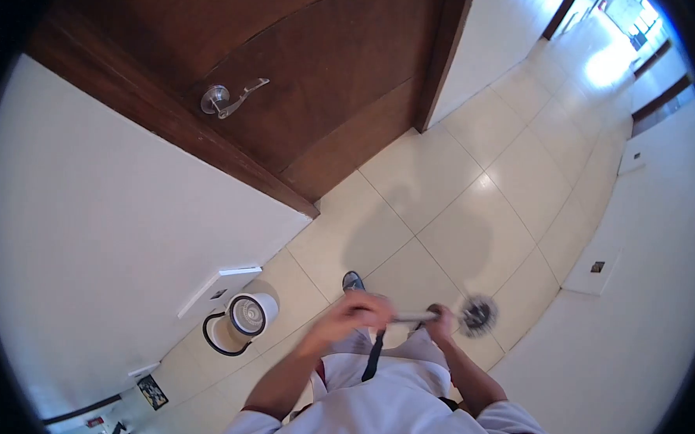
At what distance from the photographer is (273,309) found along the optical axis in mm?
1197

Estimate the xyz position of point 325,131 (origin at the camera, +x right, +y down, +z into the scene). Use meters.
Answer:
(-0.080, -0.303, 0.812)

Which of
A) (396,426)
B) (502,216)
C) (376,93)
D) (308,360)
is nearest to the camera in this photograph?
(396,426)

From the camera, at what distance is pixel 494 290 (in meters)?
1.149

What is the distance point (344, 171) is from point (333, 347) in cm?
91.4

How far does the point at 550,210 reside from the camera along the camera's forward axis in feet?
3.672

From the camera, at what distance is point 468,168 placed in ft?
4.124

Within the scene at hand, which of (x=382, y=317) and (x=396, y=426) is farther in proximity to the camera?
(x=382, y=317)

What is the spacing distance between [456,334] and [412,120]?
125.2cm

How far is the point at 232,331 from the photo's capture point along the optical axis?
1.236m

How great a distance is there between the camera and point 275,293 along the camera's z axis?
1.288 m

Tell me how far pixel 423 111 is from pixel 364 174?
1.661 feet

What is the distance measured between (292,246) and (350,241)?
0.319 meters

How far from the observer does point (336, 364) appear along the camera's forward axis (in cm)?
52.8

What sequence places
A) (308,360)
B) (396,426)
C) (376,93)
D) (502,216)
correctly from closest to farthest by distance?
(396,426)
(308,360)
(376,93)
(502,216)

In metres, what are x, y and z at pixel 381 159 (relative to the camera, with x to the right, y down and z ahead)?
(0.187, -0.322, 1.315)

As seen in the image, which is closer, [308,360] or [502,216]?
[308,360]

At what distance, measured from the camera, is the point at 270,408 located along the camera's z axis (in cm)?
29.6

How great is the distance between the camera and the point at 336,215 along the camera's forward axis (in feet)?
4.240

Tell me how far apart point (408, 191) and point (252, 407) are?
3.989ft

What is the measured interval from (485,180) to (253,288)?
4.936 ft

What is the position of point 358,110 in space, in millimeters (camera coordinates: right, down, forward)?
(42, -397, 833)
